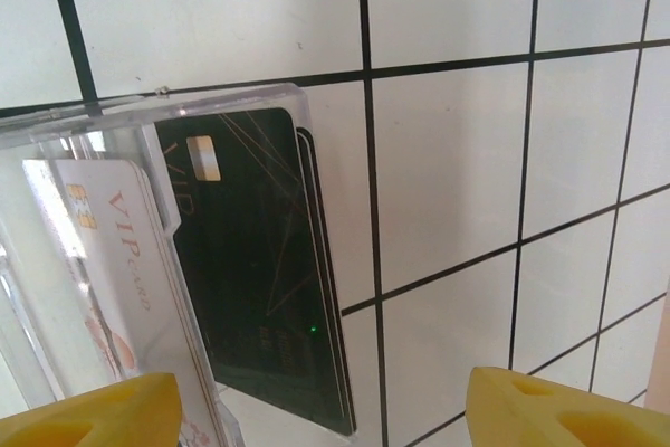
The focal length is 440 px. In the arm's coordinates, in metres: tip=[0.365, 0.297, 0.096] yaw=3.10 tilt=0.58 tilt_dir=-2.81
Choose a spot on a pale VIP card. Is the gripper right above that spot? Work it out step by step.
Pale VIP card: pixel (123, 265)
Where the gripper would land: (259, 333)
Offset right in the image ≈ -0.031 m
Offset up in the image ≈ 0.023 m
Image right, in the arm's axes = (cos(yaw), sin(yaw)) = (cos(3.10), sin(3.10)) = (-0.999, 0.042)
Image up, in the arm's axes = (-sin(yaw), cos(yaw)) = (-0.042, -0.999)
Move = offset right * image right + offset up * image up = -0.031 * (-0.999, 0.042) + 0.023 * (-0.042, -0.999) = (0.030, -0.024) m
Goal = tip + move = (0.365, 0.297) + (0.030, -0.024) = (0.395, 0.273) m
Distance to move = sqrt(0.030^2 + (-0.024)^2) = 0.038 m
Lined up (within 0.02 m)? 0.038 >= 0.02, so no
